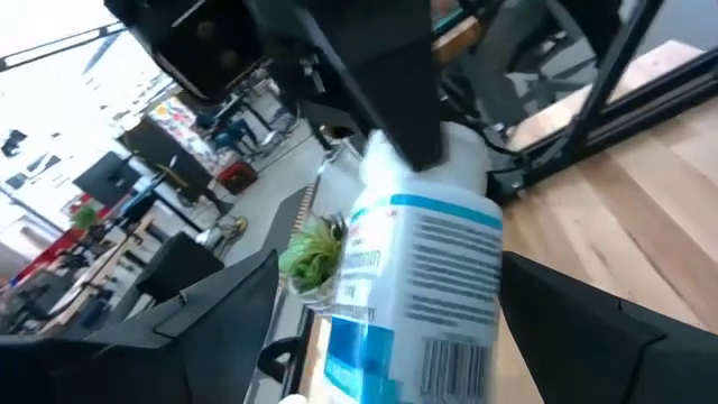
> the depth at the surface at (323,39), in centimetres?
10.3 cm
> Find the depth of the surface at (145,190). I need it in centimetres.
386.2 cm
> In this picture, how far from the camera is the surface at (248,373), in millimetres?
84 mm
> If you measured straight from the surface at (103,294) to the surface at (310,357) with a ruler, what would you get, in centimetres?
335.8 cm
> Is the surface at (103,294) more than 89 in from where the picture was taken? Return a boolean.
true
